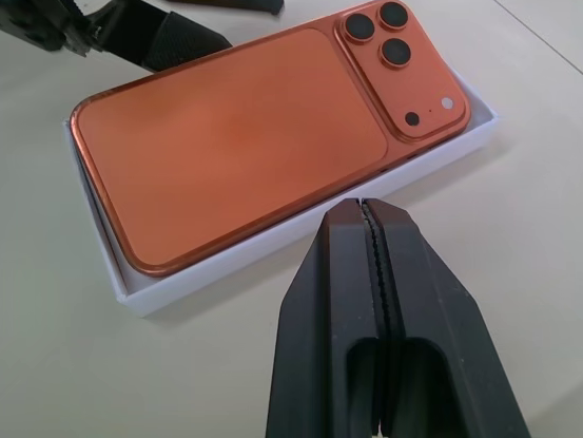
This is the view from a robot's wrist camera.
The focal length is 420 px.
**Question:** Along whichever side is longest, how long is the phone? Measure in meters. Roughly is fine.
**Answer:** 0.16

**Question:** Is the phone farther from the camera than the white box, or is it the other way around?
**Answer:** phone

